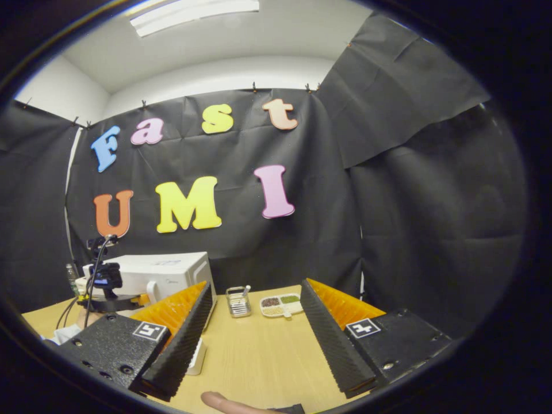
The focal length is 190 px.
> What is the Euclidean distance between the microwave at (165, 273) and the spot at pixel (121, 190)?
[A] 17 centimeters
[B] 37 centimeters
[C] 167 centimeters
[D] 79 centimeters
[D]
> From the spot at pixel (173, 284), how far is the spot at pixel (242, 115)?
[A] 55 centimeters
[B] 109 centimeters
[C] 216 centimeters
[D] 430 centimeters
[B]
> Estimate depth: the microwave at (165, 273).
[A] 18 centimeters
[B] 178 centimeters
[C] 39 centimeters
[D] 83 centimeters
[C]
